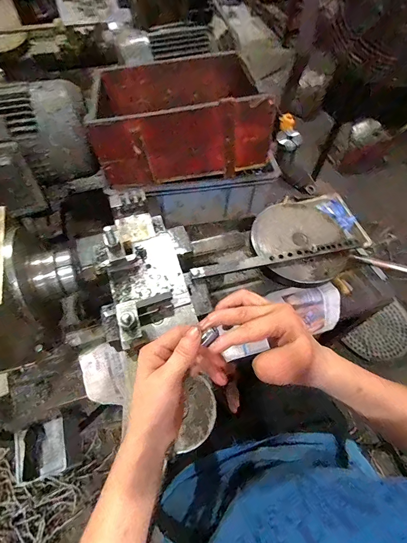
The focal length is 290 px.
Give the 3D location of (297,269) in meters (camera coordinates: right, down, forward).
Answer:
(0.172, -0.003, 0.542)

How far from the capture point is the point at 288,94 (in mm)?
2249

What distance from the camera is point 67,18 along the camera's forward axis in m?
0.942

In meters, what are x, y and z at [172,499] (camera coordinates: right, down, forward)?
(-0.051, 0.382, 0.492)

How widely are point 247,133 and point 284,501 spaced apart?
0.586m

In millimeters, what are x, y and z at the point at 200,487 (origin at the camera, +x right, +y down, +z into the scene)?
(-5, 355, 484)

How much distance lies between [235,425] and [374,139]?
6.350 feet

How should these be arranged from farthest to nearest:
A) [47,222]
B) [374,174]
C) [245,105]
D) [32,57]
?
[374,174]
[32,57]
[47,222]
[245,105]

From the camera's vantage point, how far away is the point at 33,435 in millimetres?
560

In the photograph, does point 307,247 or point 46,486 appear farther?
point 46,486

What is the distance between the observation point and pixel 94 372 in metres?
0.570

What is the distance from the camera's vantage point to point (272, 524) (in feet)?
0.895

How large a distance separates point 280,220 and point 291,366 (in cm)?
40.1

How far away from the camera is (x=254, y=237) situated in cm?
58.2

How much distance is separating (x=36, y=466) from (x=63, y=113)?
2.174 feet

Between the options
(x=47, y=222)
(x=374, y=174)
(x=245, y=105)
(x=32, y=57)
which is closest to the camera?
(x=245, y=105)

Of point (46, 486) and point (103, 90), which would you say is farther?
point (46, 486)

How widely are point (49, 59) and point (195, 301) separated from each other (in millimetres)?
1008

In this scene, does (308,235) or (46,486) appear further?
(46,486)

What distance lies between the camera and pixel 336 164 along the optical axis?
6.433 ft

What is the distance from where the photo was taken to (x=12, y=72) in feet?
3.230

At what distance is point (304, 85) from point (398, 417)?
2.475 meters

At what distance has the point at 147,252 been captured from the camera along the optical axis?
49.5 cm
